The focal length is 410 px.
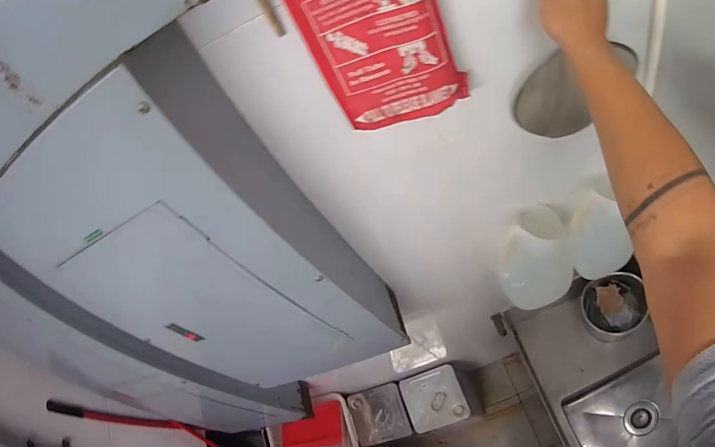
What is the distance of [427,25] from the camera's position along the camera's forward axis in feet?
1.297

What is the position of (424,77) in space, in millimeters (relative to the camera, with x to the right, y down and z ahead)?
(75, -169, 446)

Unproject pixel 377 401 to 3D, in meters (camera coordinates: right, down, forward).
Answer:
(0.044, 0.739, 1.577)

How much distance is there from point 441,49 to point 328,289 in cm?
37.9

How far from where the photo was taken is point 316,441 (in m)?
1.508

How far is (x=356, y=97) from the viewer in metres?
0.473

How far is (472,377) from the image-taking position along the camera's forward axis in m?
1.799

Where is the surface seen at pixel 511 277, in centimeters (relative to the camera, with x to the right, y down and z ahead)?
(32.7, 12.4, 83.0)

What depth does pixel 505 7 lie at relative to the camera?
41.7 cm

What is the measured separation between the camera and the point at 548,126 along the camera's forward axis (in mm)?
552

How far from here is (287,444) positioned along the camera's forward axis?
1545mm

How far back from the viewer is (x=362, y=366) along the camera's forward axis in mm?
1607

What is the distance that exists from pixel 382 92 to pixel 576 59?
227mm

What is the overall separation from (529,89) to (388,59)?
220mm

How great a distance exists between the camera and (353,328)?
0.727 meters
